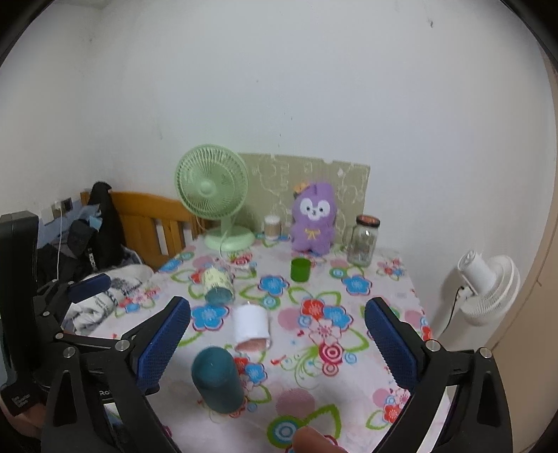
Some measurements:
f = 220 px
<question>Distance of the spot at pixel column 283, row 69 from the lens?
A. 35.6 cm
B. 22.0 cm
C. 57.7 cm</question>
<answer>C.</answer>
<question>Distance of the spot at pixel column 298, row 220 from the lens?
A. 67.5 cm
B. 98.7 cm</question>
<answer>A.</answer>
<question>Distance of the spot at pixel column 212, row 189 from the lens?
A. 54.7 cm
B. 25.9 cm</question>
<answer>A.</answer>
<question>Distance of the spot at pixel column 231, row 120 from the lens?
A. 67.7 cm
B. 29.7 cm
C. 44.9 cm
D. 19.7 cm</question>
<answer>A.</answer>
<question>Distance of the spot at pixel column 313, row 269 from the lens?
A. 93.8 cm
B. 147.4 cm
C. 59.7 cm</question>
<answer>C.</answer>
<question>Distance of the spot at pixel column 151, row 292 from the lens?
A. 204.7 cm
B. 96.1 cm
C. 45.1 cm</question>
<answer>C.</answer>
